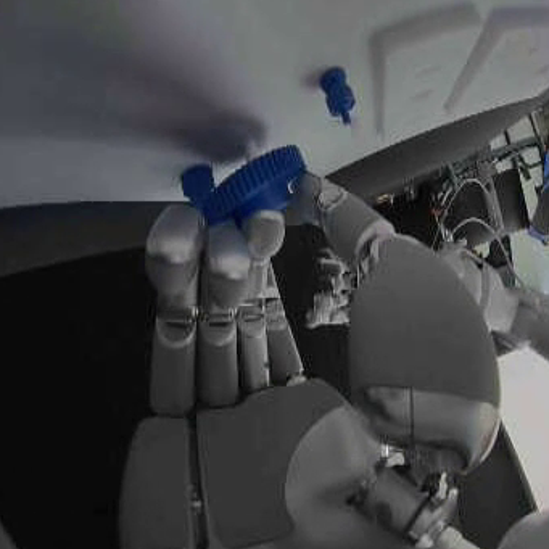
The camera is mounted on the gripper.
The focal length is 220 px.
Input: What distance is the surface at [161, 142] from the camera at? (Unit: centimeters)
Output: ~9.2 centimeters
Input: What's the range from the camera to the surface at [137, 166]? (Unit: centimeters)
Output: ~10.0 centimeters
Input: How far does the surface at [319, 86] lie from the point of view of this shot? (Unit: centimeters)
Output: ~9.0 centimeters
Input: farther from camera: the surface at [480, 166] or the surface at [155, 132]?
Output: the surface at [480, 166]
Input: distance camera the surface at [461, 60]
(Unit: centimeters)
Output: ~6.8 centimeters
Input: Is the surface at [242, 127] nearer than 4.4 centimeters to the camera or not?
Output: no
Input: Say how far the surface at [161, 142] is from the surface at [137, 166]. (Unit: centimeters)
Output: ~2.1 centimeters
